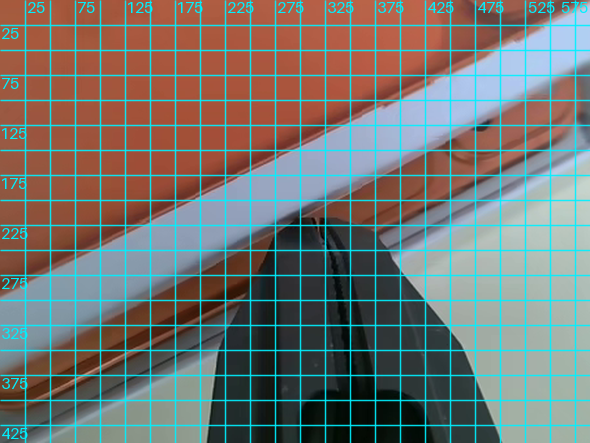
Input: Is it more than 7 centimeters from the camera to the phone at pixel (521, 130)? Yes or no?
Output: Yes.
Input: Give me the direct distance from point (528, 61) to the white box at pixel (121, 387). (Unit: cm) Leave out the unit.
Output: 10.7
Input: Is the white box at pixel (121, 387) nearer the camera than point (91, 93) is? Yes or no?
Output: No.
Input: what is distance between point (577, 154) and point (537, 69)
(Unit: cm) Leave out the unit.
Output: 6.6
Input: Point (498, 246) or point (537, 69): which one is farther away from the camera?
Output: point (498, 246)
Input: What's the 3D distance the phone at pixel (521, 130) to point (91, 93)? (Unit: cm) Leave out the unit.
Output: 9.7
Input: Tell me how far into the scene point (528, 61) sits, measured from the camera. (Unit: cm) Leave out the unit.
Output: 8.9
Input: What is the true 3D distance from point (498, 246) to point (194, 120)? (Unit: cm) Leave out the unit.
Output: 9.4
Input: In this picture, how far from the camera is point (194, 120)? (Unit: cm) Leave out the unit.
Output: 8.8
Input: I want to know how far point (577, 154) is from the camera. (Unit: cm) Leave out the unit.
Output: 14.4
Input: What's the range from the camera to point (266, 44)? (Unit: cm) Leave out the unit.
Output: 8.9
